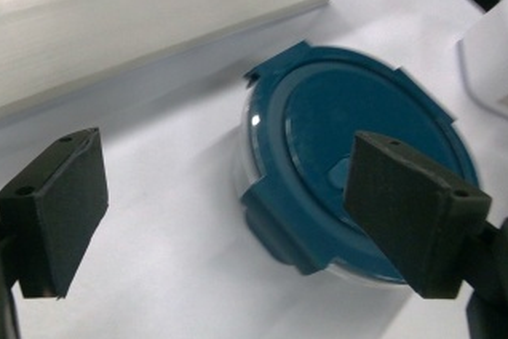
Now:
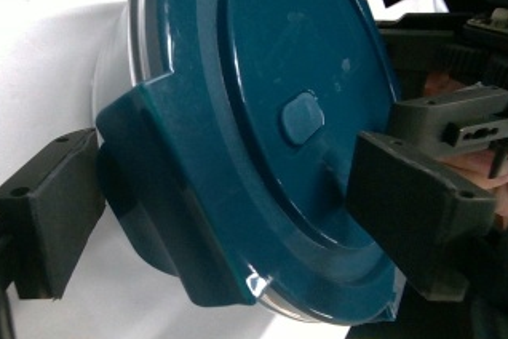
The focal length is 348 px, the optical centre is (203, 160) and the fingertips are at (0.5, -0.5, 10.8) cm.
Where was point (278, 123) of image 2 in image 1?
[326, 181]
